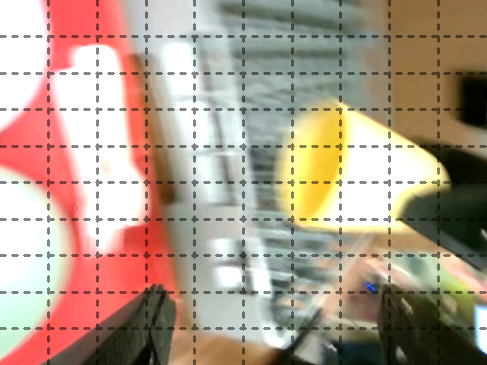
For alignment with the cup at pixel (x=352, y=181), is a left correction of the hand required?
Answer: no
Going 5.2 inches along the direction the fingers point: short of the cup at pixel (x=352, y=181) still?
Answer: no
